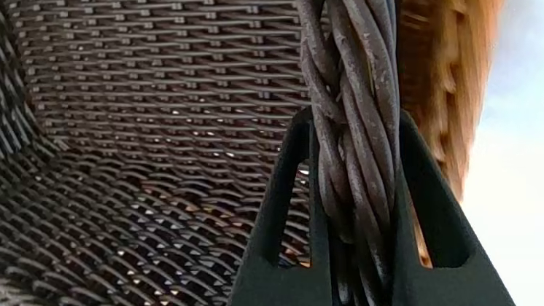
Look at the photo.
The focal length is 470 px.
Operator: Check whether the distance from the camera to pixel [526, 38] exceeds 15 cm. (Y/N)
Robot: Y.
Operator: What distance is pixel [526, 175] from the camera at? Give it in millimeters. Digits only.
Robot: 274
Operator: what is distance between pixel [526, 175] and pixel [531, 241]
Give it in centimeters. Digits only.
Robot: 5.1
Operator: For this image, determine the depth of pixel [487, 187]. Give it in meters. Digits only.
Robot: 0.293
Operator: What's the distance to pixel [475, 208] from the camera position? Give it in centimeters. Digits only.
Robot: 30.6
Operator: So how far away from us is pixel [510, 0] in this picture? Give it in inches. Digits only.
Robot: 9.1
